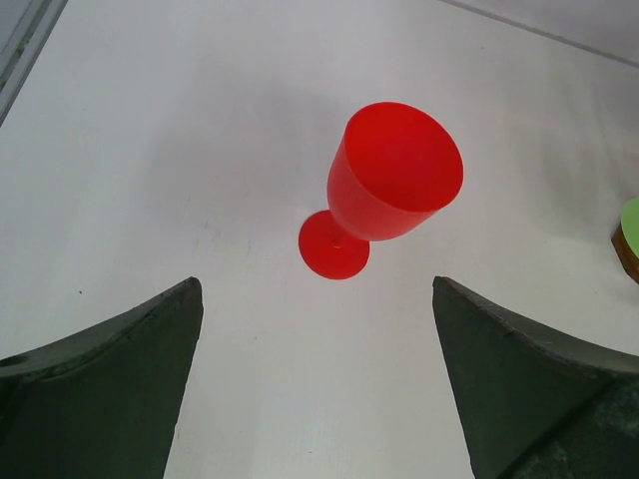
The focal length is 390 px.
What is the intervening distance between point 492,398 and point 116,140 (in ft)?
1.318

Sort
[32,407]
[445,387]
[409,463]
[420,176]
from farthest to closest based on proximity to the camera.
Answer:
1. [445,387]
2. [409,463]
3. [420,176]
4. [32,407]

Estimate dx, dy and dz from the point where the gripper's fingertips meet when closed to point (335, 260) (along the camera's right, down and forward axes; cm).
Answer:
(1.6, 0.2, 24.2)

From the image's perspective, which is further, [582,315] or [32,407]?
[582,315]

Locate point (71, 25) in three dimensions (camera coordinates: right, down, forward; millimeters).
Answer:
(-270, -231, 414)

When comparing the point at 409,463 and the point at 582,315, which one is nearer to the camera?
the point at 409,463

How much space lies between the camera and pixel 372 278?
1.302 ft

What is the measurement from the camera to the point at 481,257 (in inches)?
17.19

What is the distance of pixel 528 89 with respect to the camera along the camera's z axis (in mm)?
555

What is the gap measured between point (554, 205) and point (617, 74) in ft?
1.026

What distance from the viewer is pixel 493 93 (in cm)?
53.4

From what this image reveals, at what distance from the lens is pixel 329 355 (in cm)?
36.1

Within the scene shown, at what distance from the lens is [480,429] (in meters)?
0.106

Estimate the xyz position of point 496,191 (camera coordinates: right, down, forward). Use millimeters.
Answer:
(214, -60, 475)

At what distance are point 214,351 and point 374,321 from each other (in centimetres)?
15.3

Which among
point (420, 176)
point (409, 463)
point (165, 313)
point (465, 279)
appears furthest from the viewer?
point (465, 279)

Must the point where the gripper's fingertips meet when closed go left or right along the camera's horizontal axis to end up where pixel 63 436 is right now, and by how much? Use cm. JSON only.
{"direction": "left", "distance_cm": 4.4}

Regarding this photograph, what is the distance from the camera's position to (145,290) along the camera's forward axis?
342mm

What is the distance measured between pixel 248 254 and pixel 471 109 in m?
0.357

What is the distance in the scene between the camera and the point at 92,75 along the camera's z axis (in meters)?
0.400

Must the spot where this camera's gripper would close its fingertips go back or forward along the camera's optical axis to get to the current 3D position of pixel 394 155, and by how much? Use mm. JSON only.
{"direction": "forward", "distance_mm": 127}

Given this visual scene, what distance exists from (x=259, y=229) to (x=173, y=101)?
0.556 feet

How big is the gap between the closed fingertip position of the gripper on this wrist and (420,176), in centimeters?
15.1

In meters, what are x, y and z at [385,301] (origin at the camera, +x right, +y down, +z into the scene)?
(0.064, 0.062, 0.392)

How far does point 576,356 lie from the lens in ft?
0.240

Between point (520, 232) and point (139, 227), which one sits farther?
point (520, 232)

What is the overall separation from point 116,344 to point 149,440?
3.4cm
